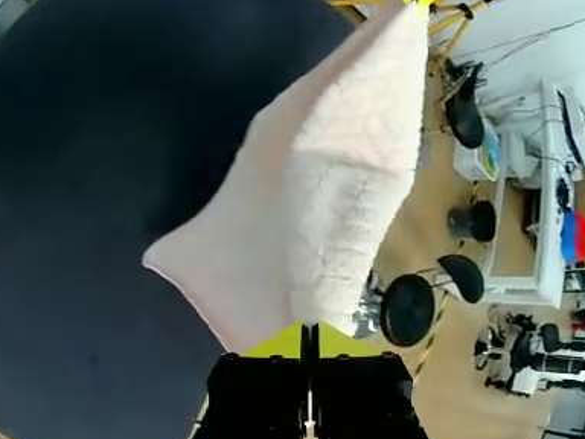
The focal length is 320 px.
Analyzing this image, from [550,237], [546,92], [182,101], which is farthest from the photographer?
[546,92]

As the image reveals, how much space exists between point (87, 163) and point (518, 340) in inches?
100.50

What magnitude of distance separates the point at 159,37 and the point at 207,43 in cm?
9.8

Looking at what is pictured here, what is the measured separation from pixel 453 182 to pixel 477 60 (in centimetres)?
102.1

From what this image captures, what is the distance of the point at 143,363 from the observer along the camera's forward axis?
1.432 ft

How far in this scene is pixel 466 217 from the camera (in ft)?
5.916

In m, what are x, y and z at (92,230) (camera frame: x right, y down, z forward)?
(-0.309, 0.019, 0.426)

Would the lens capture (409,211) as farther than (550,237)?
Yes

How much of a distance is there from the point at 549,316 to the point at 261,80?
156.81 inches

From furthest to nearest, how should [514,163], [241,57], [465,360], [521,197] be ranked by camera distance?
1. [521,197]
2. [514,163]
3. [465,360]
4. [241,57]

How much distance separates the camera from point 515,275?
7.679 feet

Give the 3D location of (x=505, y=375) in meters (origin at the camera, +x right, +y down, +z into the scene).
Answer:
(1.841, 1.399, 2.124)

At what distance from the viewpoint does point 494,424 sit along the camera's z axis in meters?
2.101

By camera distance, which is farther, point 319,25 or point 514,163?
point 514,163

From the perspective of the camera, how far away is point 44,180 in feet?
1.293

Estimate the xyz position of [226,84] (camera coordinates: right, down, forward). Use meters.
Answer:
(-0.125, -0.248, 0.550)

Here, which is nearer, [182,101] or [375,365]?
[375,365]

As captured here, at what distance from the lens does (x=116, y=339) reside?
423 millimetres

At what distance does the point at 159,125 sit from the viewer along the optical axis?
49.0 centimetres

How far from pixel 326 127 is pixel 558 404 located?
5.544m

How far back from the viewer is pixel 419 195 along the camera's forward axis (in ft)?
6.082

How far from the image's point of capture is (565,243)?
1302 mm

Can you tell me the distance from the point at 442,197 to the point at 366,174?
2.043 meters
